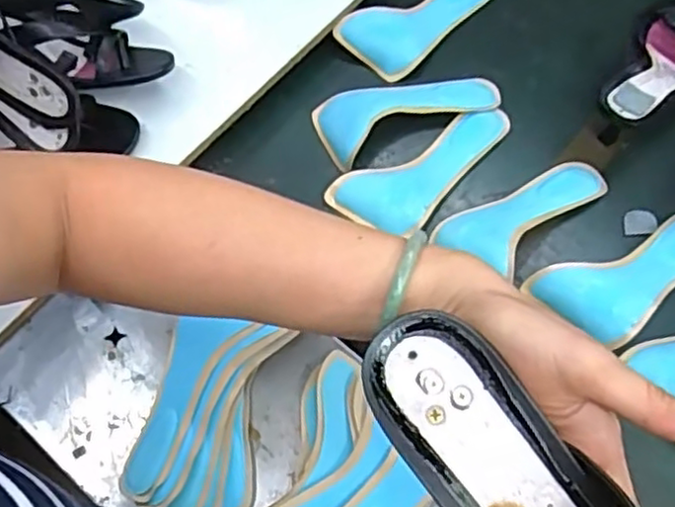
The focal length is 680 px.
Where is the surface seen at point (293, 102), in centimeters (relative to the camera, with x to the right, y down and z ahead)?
(-4.6, -15.6, 70.9)

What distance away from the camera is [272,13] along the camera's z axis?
75.1cm

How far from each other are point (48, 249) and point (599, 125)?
1.900 feet

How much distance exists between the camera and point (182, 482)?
19.93 inches

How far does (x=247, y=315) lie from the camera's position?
34.3cm

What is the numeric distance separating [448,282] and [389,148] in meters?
0.388

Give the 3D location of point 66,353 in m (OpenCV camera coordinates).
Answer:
(-0.232, 0.085, 0.571)

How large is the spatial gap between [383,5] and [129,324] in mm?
432

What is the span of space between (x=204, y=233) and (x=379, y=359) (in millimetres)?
100

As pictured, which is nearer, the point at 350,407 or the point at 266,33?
the point at 350,407

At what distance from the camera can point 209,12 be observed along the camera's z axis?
75.1 centimetres

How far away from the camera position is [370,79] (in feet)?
2.404

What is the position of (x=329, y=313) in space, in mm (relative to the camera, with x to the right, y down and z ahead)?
(-4, 29, 325)

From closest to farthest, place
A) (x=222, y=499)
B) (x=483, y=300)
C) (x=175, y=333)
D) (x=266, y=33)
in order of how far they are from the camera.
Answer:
(x=483, y=300) → (x=222, y=499) → (x=175, y=333) → (x=266, y=33)

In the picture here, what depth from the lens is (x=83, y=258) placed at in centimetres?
32.2

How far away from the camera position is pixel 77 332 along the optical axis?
577 mm

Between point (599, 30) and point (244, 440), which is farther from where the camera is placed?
point (599, 30)

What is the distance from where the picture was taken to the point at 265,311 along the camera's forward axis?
13.19 inches

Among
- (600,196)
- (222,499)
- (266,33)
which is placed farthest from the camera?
(266,33)

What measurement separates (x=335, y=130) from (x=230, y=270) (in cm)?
38.1

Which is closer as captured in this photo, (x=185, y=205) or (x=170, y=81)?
(x=185, y=205)

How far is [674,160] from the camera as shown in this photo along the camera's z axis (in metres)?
0.703

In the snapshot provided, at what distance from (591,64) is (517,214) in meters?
0.218
